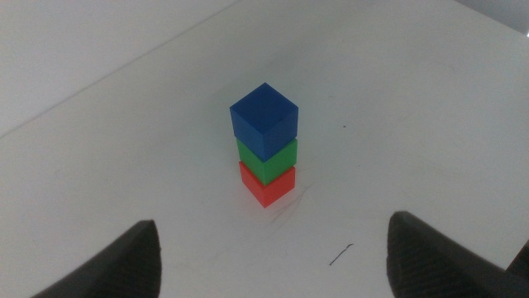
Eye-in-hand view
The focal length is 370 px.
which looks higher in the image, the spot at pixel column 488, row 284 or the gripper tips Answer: In the image, the gripper tips appear higher than the spot at pixel column 488, row 284.
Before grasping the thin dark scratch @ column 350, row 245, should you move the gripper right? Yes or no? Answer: Yes
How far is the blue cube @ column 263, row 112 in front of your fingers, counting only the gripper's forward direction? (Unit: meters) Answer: It's 0.250 m.
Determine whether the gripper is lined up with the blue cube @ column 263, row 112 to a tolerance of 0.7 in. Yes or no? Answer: No
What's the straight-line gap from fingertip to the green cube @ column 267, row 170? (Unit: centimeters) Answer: 28.9 cm.
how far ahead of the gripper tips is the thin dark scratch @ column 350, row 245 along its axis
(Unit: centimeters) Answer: About 27.5 cm.
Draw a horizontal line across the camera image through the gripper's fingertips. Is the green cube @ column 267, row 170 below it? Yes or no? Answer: No.
